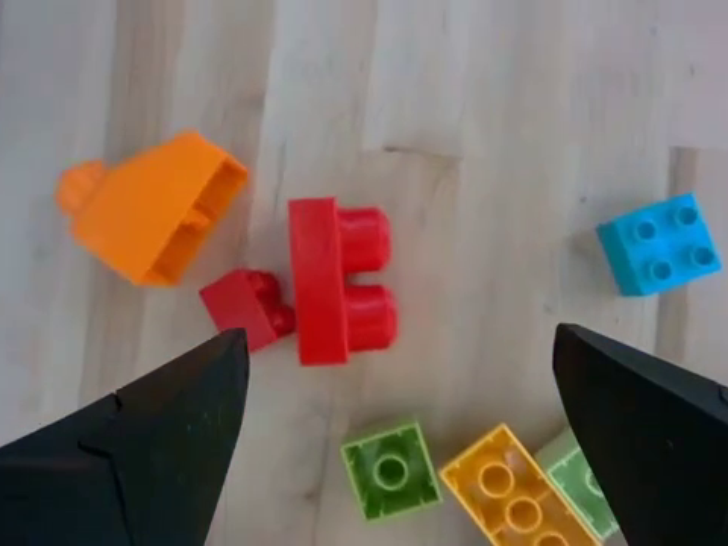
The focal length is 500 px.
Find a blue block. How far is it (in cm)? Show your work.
Location: (657, 243)
Opposite edges: (643, 207), (674, 288)
Span in pixels = √((674 - 643)² + (288 - 207)²) = 87 px
True span ≈ 3.3 cm
Depth = focal length × true span / span in pixels = 500 × 3.3 / 87 = 19.0 cm
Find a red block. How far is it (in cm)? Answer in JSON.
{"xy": [338, 284], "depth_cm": 18.5}
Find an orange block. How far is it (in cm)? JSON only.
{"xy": [156, 205], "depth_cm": 19.3}
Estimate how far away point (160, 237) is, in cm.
19.2
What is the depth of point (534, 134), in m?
0.21
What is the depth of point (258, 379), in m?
0.22
